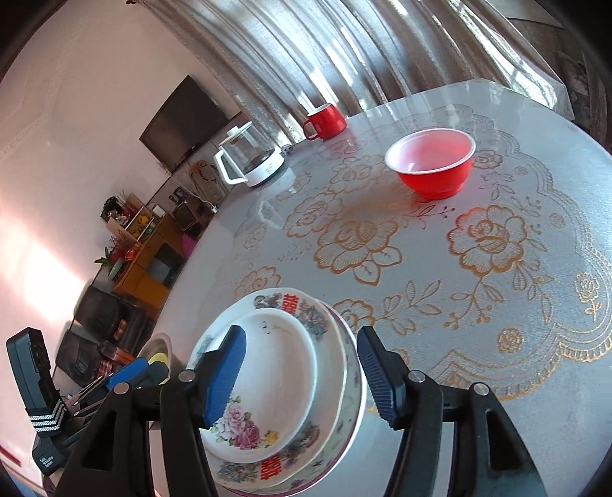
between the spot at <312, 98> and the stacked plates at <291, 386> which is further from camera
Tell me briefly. I'd go with the spot at <312, 98>.
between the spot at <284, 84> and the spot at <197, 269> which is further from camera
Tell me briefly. I'd go with the spot at <284, 84>.
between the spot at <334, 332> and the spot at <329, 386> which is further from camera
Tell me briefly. I'd go with the spot at <334, 332>.
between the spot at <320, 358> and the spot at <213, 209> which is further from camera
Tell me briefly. I'd go with the spot at <213, 209>.
